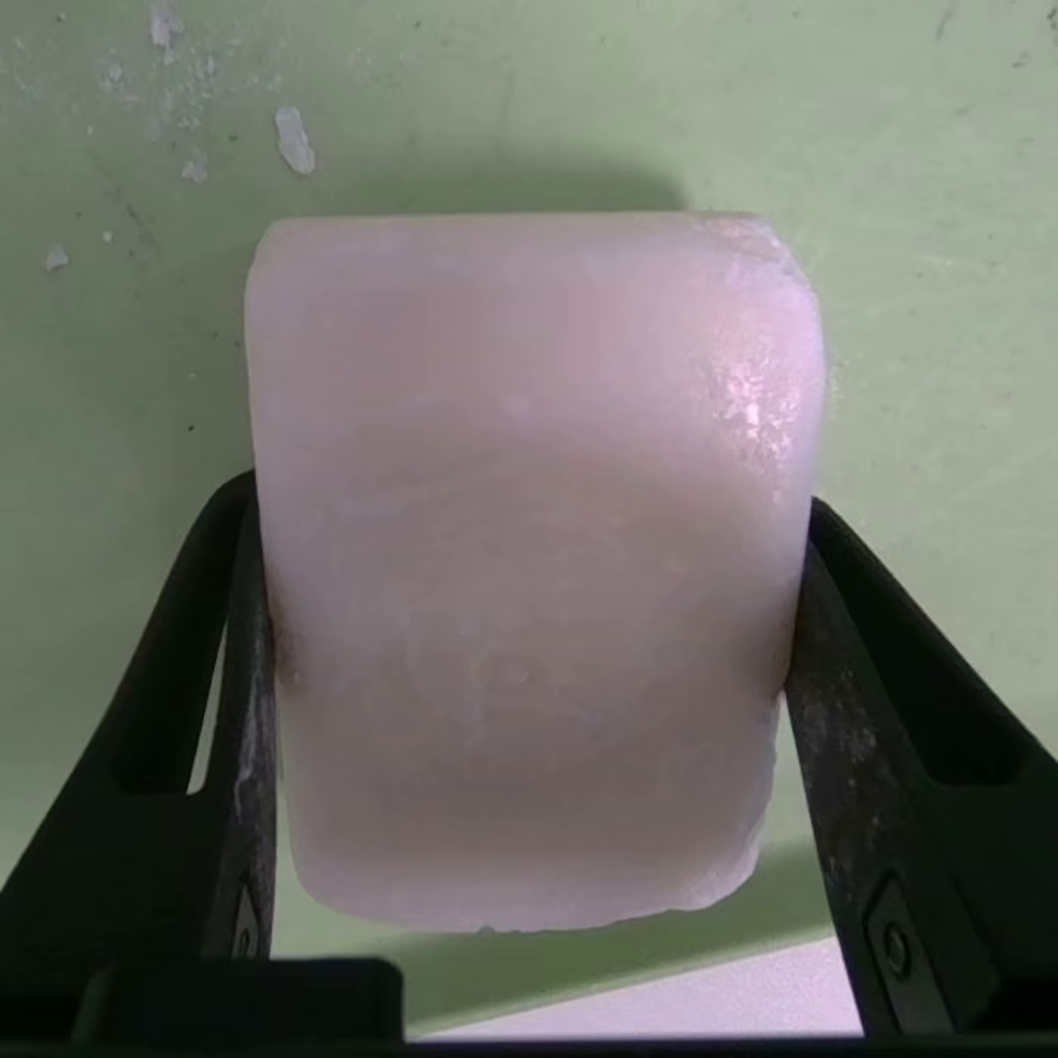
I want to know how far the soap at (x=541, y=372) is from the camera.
10.0 centimetres.
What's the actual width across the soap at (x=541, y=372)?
6.1 centimetres.
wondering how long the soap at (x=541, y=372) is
8.8 centimetres.
